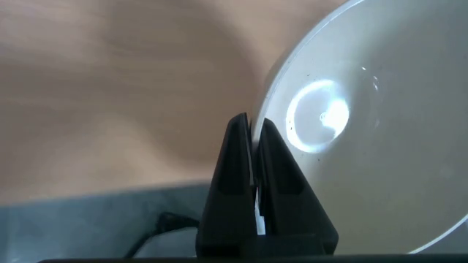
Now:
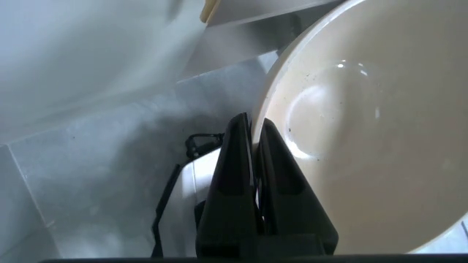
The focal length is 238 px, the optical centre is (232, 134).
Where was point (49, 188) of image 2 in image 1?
[26, 228]
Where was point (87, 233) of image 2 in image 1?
out of view
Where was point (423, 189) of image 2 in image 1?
out of view
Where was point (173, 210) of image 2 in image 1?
out of view
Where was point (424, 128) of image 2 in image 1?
out of view
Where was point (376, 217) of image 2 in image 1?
out of view
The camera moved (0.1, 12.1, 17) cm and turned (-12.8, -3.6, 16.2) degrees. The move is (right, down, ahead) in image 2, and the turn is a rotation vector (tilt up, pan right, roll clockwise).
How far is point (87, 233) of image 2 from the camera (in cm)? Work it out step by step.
Same point in image 1: out of view, so can't triangulate
Depth ≈ 66.3 cm
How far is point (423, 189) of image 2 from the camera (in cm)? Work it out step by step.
Same point in image 1: out of view, so can't triangulate
Depth ≈ 15.1 cm
